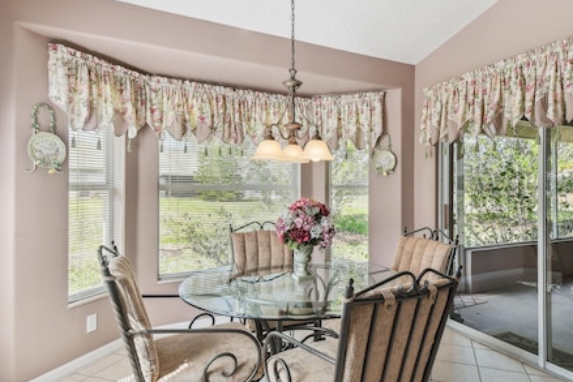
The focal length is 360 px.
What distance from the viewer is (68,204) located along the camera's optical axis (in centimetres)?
284

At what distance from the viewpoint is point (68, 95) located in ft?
8.79

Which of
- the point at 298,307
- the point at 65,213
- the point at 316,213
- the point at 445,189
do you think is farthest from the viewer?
the point at 445,189

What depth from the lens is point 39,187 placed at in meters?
2.59

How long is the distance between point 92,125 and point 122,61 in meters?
0.59

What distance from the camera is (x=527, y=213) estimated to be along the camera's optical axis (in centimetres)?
270

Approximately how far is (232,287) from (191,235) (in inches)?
57.6

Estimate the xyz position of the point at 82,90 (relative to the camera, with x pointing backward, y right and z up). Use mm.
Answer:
(-2732, -1441, 723)

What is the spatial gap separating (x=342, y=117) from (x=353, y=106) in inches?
6.4

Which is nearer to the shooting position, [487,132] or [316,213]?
[316,213]

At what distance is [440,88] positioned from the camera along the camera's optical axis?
10.5 feet

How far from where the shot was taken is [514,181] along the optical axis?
9.28ft

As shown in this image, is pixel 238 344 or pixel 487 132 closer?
pixel 238 344

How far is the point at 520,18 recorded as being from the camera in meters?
2.54

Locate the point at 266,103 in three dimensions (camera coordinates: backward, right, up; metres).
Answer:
(-3.65, -0.18, 0.89)

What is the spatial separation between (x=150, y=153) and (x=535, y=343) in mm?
3639

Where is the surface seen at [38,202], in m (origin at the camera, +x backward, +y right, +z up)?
(-2.59, -1.64, -0.08)

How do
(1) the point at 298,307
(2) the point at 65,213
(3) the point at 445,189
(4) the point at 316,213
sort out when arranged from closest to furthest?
(1) the point at 298,307 → (4) the point at 316,213 → (2) the point at 65,213 → (3) the point at 445,189

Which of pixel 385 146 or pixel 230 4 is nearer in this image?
pixel 230 4

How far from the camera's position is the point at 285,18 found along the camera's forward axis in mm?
2883

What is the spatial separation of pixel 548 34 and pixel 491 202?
141 centimetres

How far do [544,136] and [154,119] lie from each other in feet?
10.4

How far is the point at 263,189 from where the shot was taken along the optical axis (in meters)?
3.89
